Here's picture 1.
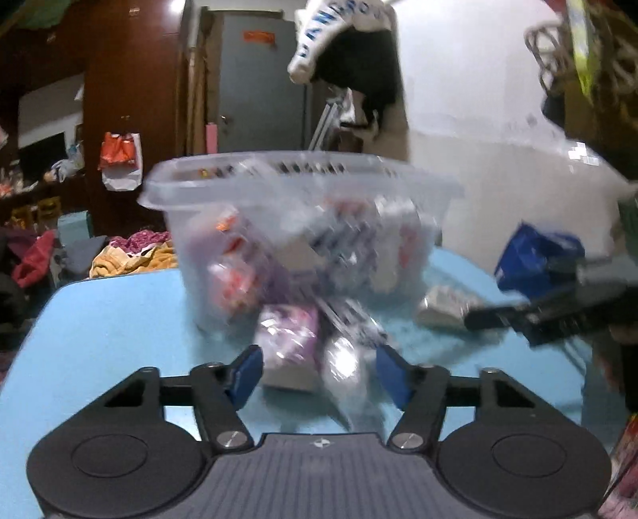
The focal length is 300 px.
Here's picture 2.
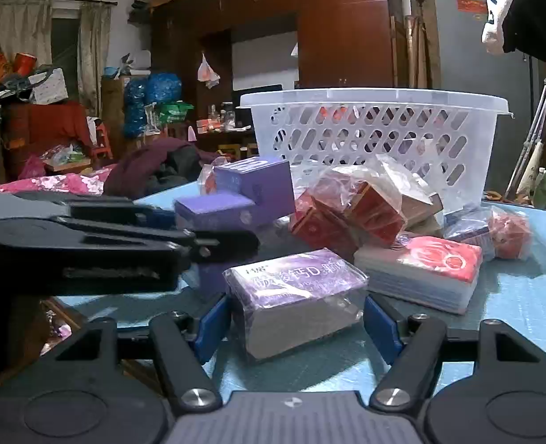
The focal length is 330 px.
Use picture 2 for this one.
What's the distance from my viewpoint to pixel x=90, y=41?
299.7 cm
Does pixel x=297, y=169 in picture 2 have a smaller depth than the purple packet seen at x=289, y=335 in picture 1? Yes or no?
no
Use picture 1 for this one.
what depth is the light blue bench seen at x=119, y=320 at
23.9 cm
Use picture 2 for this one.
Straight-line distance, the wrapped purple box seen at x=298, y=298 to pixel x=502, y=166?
268.2 cm
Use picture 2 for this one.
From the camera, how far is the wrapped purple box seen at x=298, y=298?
12.1 cm
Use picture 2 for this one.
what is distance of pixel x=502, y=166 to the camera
209.5 cm
